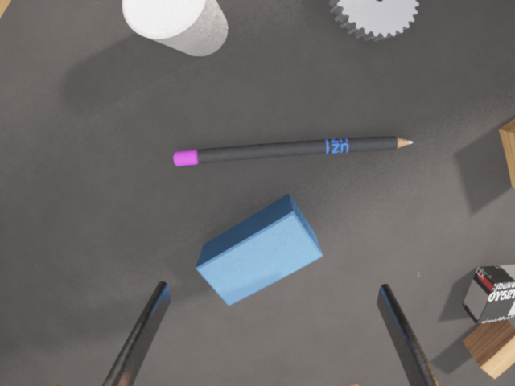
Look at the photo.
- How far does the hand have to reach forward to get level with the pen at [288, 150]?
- 6.2 centimeters
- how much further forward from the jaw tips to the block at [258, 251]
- 4.1 centimeters
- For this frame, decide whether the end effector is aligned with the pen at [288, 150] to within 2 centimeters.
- nope
